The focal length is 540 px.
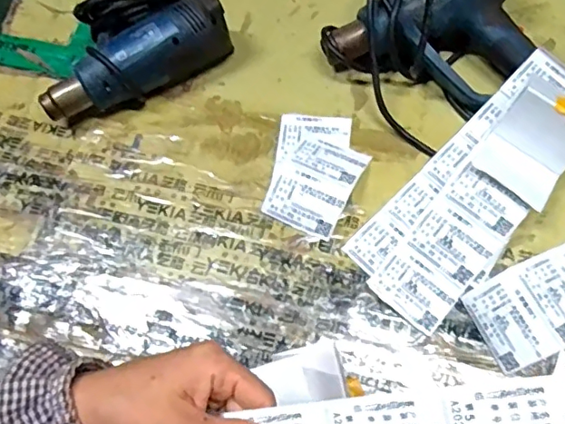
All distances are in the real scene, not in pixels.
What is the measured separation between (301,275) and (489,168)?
8.70 inches

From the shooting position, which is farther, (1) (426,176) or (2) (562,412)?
(1) (426,176)

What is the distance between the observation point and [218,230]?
0.60 metres

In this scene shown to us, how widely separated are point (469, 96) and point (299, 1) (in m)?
0.26

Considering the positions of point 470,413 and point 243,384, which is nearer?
point 470,413

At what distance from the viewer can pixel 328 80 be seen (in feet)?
2.21

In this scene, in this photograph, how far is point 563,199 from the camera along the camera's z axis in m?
0.58

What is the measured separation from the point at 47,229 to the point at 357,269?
1.163 feet

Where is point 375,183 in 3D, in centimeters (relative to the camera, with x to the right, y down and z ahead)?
(10.3, -3.1, 60.2)

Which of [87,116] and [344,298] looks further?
[87,116]

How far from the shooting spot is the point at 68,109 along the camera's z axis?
64.5cm

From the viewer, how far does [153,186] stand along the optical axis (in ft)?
2.07

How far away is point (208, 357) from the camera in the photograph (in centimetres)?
30.6

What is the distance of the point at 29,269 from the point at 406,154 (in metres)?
0.44

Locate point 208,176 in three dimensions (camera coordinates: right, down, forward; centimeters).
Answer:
(-8.5, -4.0, 62.6)

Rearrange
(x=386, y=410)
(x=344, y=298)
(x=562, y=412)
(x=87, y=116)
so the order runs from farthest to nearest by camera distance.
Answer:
(x=87, y=116), (x=344, y=298), (x=386, y=410), (x=562, y=412)

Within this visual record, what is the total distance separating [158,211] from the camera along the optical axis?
617 millimetres

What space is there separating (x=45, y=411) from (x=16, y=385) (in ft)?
0.07

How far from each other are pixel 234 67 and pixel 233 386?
0.48 m

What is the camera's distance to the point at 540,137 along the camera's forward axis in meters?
0.55

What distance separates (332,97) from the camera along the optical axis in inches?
25.91

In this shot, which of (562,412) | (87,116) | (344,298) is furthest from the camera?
(87,116)

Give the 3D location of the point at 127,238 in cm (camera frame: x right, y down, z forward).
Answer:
(-17.3, 2.9, 60.9)
